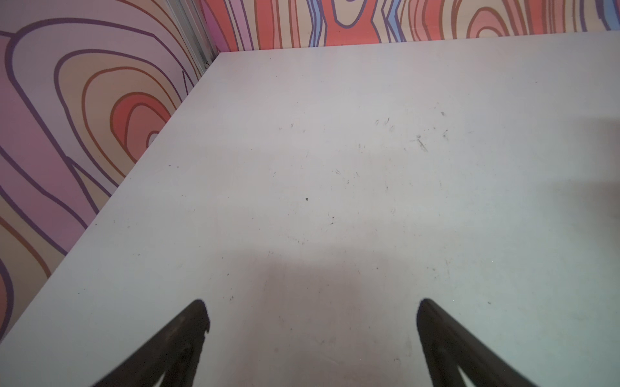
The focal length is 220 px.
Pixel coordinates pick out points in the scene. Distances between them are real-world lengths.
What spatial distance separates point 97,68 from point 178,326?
33.0 centimetres

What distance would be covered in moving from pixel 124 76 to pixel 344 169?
1.039 feet

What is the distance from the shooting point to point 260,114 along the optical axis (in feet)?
0.889

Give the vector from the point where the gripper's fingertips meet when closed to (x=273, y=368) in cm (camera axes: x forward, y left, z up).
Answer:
(3.5, 2.2, -4.8)

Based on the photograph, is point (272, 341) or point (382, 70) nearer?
point (272, 341)

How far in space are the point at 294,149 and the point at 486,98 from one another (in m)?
0.216

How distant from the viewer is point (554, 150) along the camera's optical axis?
0.189m

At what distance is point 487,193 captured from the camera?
174 millimetres

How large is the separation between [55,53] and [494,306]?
435 mm

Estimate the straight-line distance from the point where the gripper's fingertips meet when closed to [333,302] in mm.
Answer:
56

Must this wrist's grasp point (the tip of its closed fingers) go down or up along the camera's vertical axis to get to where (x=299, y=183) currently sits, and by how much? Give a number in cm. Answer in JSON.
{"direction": "up", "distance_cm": 5.7}

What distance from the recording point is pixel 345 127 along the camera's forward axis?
239 mm

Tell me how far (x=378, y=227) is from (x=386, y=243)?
1.3 cm

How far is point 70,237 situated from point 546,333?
423 mm

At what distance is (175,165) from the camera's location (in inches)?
9.31

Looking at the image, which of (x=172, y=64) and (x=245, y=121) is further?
(x=172, y=64)

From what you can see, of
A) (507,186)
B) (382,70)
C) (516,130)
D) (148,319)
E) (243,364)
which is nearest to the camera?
(243,364)

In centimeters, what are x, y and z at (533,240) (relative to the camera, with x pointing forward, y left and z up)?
(15.1, -15.5, -3.3)

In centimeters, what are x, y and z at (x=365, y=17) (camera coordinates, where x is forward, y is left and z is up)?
(34.4, -8.5, 25.7)

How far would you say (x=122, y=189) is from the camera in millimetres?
225

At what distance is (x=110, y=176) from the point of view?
280 millimetres

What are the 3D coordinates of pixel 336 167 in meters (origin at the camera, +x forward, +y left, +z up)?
(0.208, -0.024, 0.020)

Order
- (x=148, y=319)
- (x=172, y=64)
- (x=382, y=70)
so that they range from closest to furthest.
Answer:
(x=148, y=319), (x=382, y=70), (x=172, y=64)

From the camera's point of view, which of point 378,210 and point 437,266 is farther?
point 378,210

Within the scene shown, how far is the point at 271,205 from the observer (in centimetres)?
19.2

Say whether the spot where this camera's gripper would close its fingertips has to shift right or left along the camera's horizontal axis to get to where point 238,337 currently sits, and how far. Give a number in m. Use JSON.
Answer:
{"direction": "left", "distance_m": 0.046}

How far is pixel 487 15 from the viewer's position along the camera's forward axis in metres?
0.321
